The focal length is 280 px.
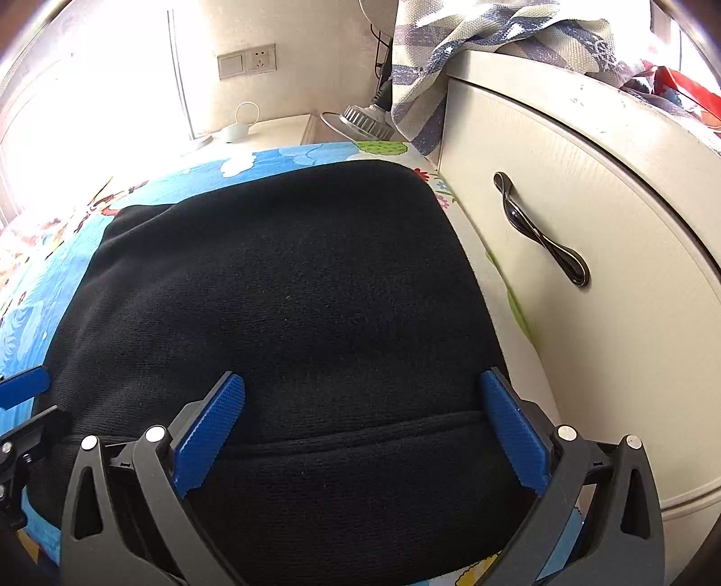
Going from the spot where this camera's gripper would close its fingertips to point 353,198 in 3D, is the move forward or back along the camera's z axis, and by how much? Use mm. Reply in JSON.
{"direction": "forward", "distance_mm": 28}

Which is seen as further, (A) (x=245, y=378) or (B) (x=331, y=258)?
(B) (x=331, y=258)

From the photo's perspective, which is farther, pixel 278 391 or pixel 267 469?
pixel 278 391

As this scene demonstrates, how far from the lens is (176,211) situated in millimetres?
161

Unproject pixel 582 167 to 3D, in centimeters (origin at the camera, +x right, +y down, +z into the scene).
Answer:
(13.4, -8.0, 11.5)

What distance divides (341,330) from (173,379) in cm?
8.1

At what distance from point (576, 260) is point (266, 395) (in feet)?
0.583

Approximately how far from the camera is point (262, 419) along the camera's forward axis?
3.64 inches

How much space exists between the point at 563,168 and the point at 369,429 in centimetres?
18.7

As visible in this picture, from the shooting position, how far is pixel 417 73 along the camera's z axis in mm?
237

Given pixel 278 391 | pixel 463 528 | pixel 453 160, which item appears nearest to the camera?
pixel 463 528

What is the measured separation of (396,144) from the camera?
402 millimetres

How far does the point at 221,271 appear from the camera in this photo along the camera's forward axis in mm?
135

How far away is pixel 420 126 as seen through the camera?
0.991ft

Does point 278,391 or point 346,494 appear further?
point 278,391

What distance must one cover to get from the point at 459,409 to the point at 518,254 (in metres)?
0.154

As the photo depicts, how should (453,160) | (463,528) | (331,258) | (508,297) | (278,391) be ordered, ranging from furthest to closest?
(453,160) > (508,297) > (331,258) > (278,391) > (463,528)

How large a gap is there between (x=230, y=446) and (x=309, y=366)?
4.5 centimetres

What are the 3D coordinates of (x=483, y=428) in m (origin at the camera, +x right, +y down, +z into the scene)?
(0.045, 0.048, 0.089)

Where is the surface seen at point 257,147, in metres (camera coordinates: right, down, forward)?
(-0.222, -0.321, 0.497)

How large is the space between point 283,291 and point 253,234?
48mm

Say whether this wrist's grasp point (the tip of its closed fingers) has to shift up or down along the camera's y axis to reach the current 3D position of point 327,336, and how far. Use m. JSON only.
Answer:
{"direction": "up", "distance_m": 0.021}

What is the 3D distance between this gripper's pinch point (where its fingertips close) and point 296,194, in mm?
113

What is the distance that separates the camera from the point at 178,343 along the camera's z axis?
0.364 feet

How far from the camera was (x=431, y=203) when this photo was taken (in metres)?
0.156

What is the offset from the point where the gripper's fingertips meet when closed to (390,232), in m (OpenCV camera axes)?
(0.014, -0.072, 0.014)

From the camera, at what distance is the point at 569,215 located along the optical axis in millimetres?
135
